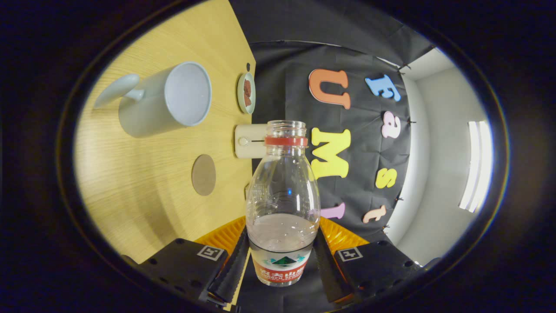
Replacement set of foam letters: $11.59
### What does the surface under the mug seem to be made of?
Light-coloured wood

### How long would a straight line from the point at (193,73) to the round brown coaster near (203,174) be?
Straight line: 231 millimeters.

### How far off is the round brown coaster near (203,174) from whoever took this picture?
Around 264 millimeters.

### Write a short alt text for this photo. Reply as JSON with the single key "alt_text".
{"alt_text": "Fisheye view of a gripper at a clear bottle, with a mug on a wooden surface and colourful letters on black fabric"}

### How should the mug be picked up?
By its handle, gently

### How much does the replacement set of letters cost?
The replacement set of foam letters costs $11.59.

